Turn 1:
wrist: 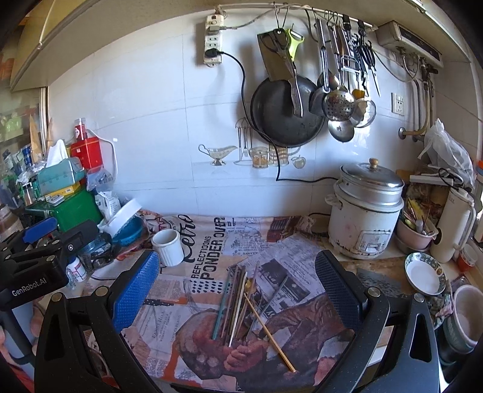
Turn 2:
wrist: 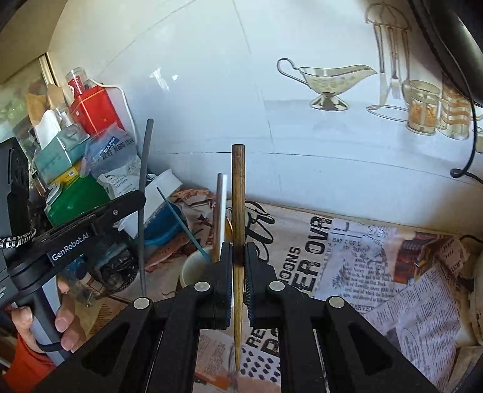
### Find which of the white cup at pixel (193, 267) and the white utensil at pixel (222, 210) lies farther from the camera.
white cup

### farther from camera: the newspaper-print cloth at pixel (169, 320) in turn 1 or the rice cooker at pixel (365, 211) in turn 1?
rice cooker

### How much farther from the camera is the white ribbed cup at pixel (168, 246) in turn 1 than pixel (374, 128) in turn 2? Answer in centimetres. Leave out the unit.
29.8

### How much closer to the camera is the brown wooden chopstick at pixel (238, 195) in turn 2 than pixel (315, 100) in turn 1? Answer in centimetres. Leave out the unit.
33.0

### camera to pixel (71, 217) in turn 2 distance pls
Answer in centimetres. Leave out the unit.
33.6

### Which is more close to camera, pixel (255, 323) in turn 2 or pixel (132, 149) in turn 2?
pixel (255, 323) in turn 2

